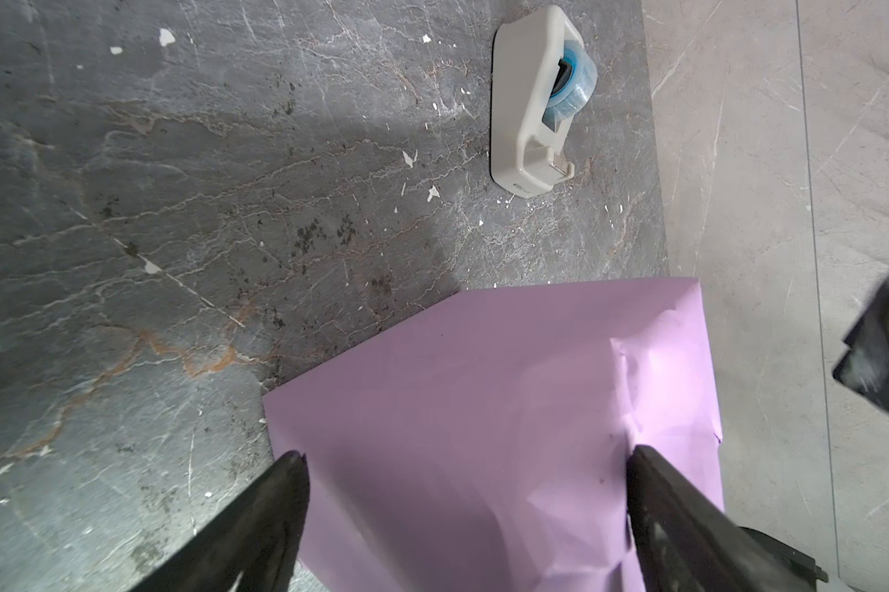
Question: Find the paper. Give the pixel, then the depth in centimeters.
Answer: [483, 385], 10.1 cm

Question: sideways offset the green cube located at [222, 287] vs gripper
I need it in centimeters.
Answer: This photo doesn't show any green cube.

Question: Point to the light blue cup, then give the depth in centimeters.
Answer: No light blue cup in view, so I can't say.

